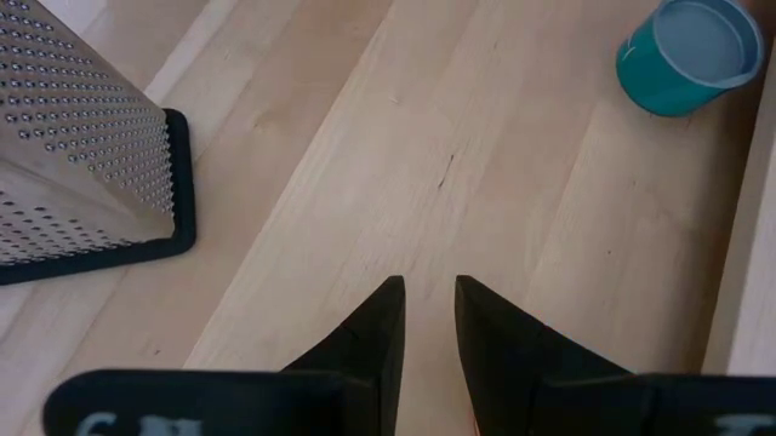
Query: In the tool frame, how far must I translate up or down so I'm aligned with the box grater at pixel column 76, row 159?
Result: The TCP, moving up or down in gripper coordinates to center on the box grater at pixel column 76, row 159, needs to go 1.2 inches up.
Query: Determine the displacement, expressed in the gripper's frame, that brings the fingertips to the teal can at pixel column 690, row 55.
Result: In the gripper's own frame, the offset from the fingertips to the teal can at pixel column 690, row 55 is 6.3 inches to the right, 2.7 inches up and 5.6 inches forward.
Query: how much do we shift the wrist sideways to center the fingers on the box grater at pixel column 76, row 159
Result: The side-to-side move that centers the gripper on the box grater at pixel column 76, row 159 is 4.4 inches to the left.
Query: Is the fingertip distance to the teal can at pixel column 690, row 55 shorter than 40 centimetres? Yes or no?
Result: Yes.
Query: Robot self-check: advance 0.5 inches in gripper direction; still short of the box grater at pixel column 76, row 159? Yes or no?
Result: Yes.
